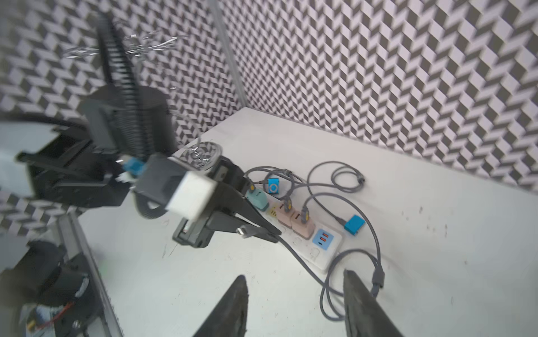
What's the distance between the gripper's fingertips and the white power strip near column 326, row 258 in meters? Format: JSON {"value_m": 0.293}
